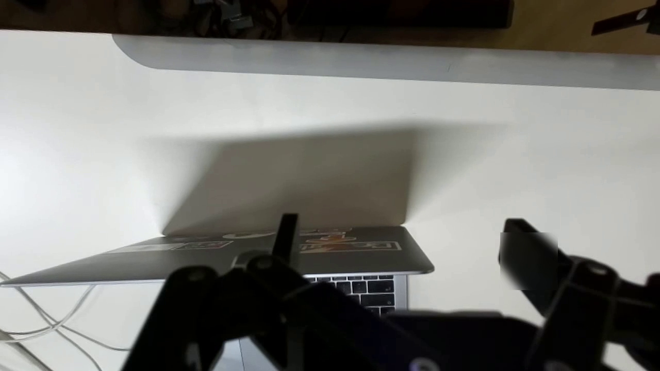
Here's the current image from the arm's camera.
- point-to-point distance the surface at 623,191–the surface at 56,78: 65.2 centimetres
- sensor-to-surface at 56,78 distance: 43.3 centimetres
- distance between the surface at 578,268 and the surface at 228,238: 35.1 centimetres
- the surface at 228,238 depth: 41.1 centimetres
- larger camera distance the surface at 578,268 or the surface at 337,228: the surface at 337,228
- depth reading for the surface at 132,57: 42.2 centimetres
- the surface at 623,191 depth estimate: 42.2 centimetres
